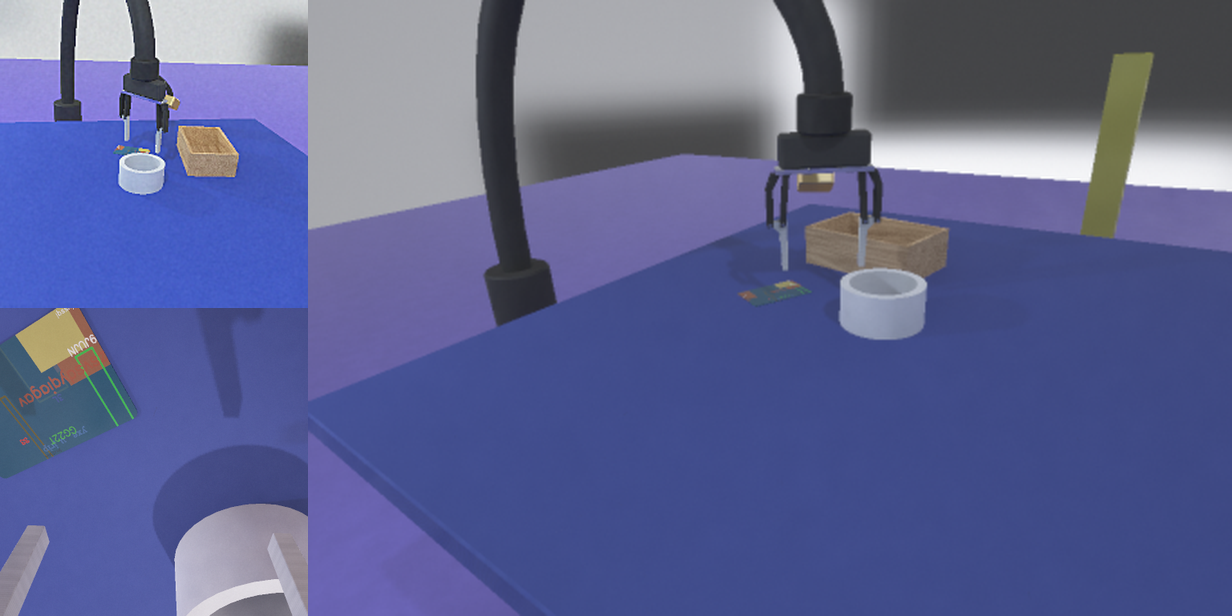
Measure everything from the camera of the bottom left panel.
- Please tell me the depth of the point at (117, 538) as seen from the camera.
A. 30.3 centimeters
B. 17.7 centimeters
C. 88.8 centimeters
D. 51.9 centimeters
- B
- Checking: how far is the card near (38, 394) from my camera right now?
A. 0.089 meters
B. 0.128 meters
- B
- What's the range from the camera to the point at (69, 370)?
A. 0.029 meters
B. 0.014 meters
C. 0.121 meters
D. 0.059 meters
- C
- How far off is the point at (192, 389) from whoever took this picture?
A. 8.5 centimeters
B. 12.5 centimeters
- B
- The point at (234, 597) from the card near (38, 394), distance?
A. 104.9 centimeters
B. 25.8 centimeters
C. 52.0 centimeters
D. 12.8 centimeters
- D
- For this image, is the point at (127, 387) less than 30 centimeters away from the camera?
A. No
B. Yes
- B
